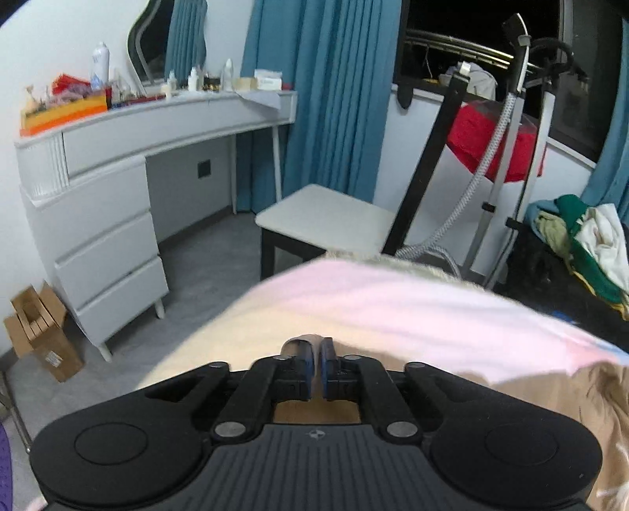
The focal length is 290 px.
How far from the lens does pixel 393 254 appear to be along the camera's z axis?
2.135 ft

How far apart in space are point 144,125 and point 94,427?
899 millimetres

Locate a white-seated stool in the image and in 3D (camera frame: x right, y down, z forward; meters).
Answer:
[326, 220], at (0.028, -0.166, 0.889)

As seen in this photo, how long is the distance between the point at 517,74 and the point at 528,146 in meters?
0.293

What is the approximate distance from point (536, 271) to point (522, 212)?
0.302 meters

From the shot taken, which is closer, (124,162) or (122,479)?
(122,479)

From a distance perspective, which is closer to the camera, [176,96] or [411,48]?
[176,96]

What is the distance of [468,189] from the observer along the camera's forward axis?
2.214ft

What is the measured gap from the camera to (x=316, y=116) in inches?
50.09

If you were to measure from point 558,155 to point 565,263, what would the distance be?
1.800 feet

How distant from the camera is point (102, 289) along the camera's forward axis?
73.3 cm

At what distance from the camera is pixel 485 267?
1247 mm

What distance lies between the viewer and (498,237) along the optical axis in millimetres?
1156

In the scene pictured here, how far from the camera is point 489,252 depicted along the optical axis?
1.208 meters

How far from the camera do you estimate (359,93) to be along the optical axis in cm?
115.8

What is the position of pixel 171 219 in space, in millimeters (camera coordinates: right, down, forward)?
(-737, -280, 1340)

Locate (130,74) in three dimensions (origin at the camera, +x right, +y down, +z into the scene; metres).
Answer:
(-0.715, -0.770, 0.757)

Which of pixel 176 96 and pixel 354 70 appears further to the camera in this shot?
pixel 354 70
